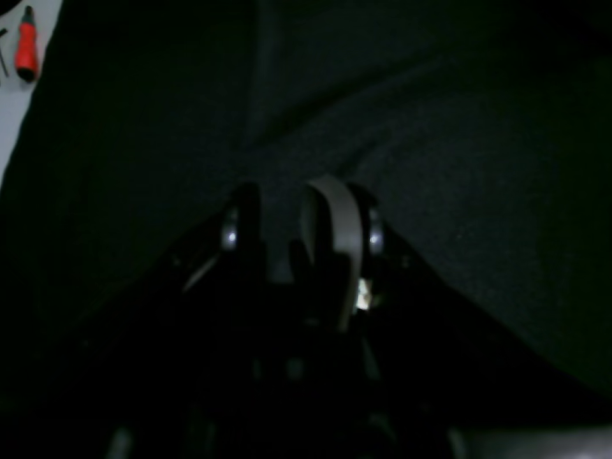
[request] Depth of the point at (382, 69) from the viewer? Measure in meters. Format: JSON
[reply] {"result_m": 0.266}
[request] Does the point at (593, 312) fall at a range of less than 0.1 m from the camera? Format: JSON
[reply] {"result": false}
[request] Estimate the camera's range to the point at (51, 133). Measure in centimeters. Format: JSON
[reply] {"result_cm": 31.3}
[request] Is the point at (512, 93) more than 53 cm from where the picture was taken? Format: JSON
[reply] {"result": false}
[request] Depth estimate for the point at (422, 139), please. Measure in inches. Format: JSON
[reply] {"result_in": 9.2}
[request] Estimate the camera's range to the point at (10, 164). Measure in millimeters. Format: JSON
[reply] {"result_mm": 307}
